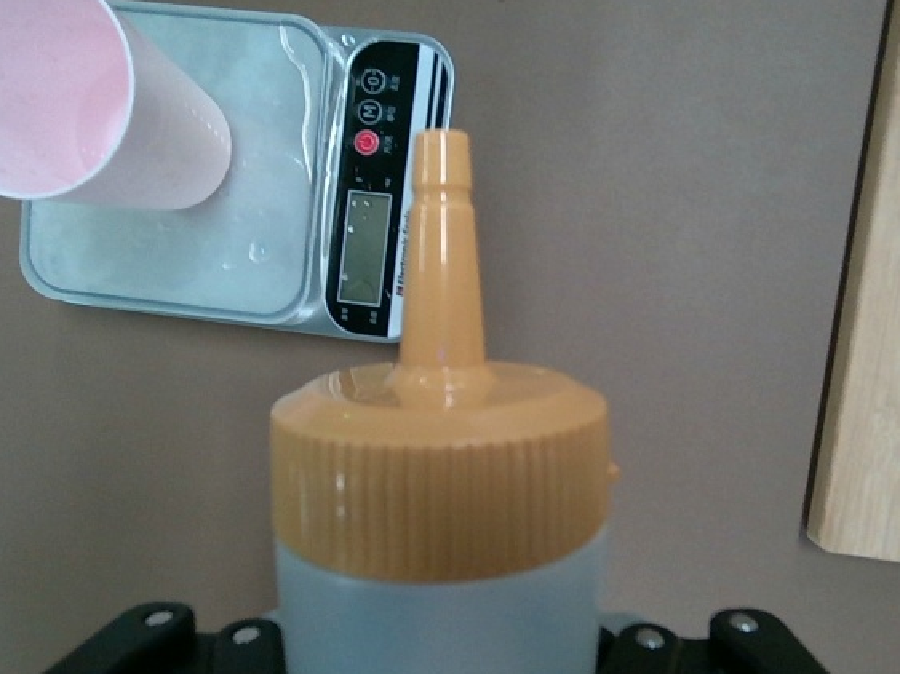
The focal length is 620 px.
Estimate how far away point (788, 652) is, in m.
0.097
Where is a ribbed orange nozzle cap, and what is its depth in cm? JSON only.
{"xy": [443, 465], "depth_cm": 7.5}
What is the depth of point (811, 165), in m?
0.299
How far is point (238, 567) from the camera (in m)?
0.339
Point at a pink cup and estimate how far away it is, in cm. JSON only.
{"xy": [101, 122], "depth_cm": 26.7}
